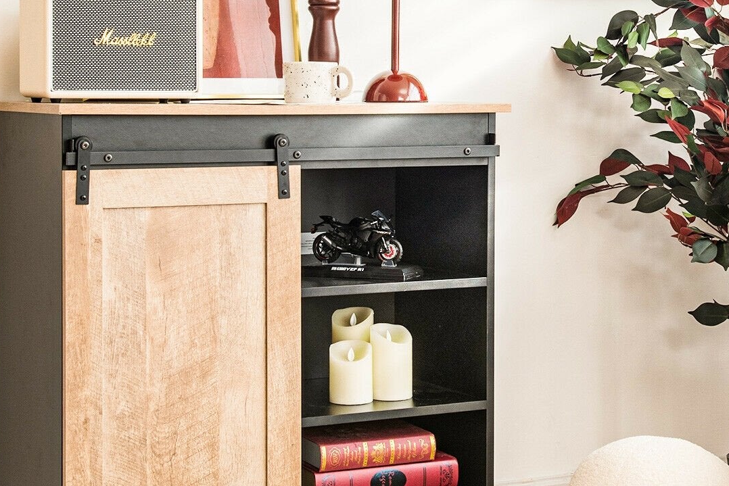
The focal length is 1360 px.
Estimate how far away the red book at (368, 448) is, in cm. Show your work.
Endpoints: (302, 452), (435, 438)
Real size ≈ 25.4 cm
Size in pixels = sqrt((435 - 302)^2 + (452 - 438)^2) = 134 px
Depth = focal length * real size / size in pixels = 1360 * 25.4 / 134 = 257.8 cm
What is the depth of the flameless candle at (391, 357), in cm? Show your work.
Endpoints: (391, 324), (391, 400)
Real size ≈ 14.7 cm
Size in pixels = 400 - 324 = 76 px
Depth = focal length * real size / size in pixels = 1360 * 14.7 / 76 = 263.1 cm
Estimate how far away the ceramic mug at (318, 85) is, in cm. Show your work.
Endpoints: (284, 82), (353, 82)
Real size ≈ 12.7 cm
Size in pixels = 353 - 284 = 69 px
Depth = focal length * real size / size in pixels = 1360 * 12.7 / 69 = 250.3 cm
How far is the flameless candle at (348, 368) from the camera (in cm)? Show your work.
Endpoints: (351, 339), (351, 404)
Real size ≈ 12.2 cm
Size in pixels = 404 - 339 = 65 px
Depth = focal length * real size / size in pixels = 1360 * 12.2 / 65 = 255.3 cm
